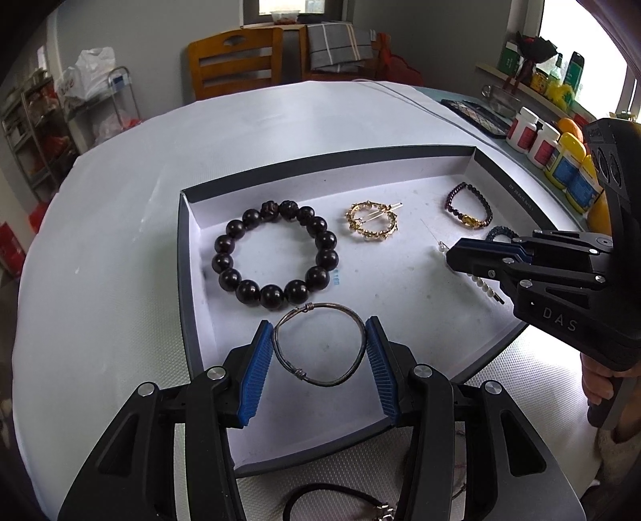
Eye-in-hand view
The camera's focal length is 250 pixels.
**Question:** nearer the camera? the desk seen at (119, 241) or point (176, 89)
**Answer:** The desk seen at (119, 241).

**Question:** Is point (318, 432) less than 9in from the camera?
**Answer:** Yes.

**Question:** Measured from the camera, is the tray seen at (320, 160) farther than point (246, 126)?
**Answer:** No.

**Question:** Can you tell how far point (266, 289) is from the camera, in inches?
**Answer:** Around 5.4in.

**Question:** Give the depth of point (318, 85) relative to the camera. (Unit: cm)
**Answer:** Around 40.3cm.

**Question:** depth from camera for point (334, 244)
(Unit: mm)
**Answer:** Around 161mm.

